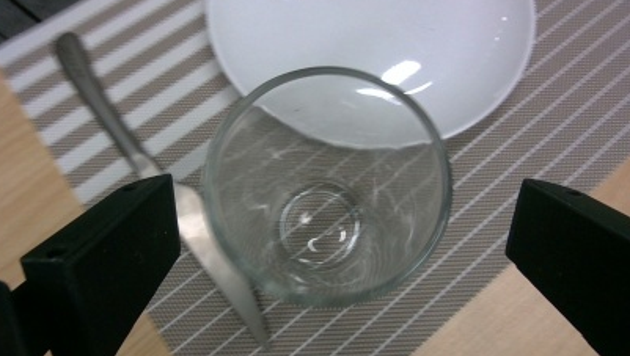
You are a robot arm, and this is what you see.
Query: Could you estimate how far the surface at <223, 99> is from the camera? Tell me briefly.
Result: 21.1 cm from the camera.
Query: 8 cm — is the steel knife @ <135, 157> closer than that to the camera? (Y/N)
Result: N.
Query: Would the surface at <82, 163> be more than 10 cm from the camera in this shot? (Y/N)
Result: Y.
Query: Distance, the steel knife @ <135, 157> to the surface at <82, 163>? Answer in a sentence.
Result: That's roughly 3.4 cm.
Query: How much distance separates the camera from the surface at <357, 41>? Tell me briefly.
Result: 21.6 cm, roughly.
